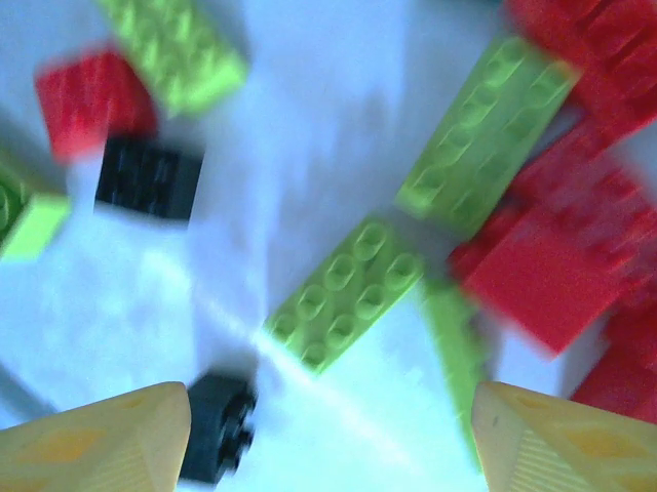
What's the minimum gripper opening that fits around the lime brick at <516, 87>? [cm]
Close to 3.1 cm.
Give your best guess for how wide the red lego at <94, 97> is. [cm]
I'd put it at 4.2 cm.
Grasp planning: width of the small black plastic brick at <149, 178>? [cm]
My estimate is 3.6 cm.
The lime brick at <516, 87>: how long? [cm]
6.5 cm.
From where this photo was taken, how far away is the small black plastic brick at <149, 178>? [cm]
Somewhere near 15.6 cm.
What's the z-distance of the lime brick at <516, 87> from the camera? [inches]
That's 5.3 in.
